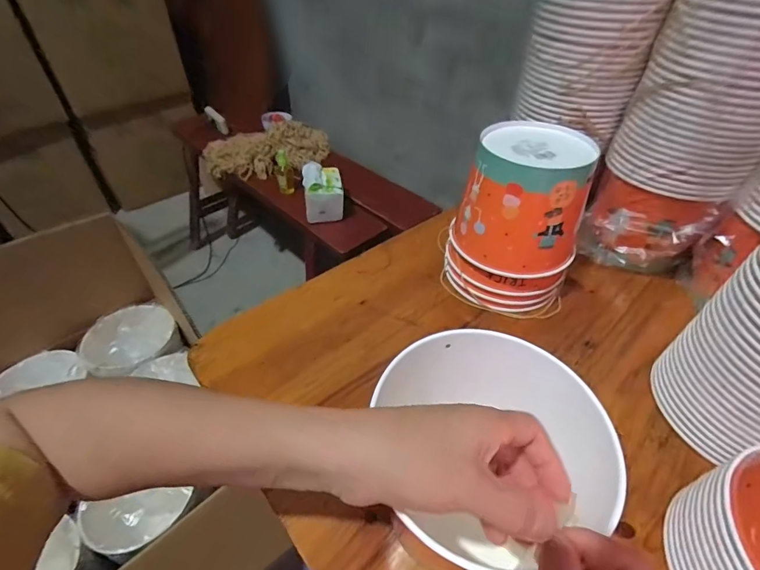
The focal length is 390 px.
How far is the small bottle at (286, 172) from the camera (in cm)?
106.9
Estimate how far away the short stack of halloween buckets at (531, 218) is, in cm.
49.2
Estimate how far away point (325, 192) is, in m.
0.950
